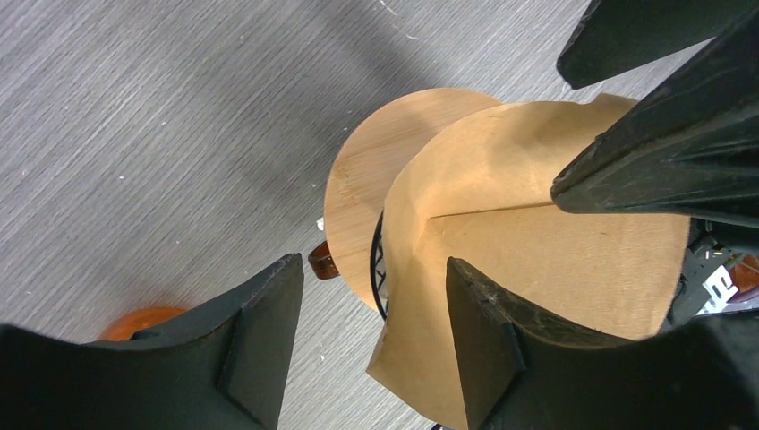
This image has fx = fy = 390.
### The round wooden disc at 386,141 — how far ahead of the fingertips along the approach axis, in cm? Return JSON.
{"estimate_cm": 6.0}

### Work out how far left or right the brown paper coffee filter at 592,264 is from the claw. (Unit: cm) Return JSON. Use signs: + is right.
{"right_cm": 7.7}

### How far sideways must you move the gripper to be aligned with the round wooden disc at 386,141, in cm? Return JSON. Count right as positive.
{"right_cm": 0.6}

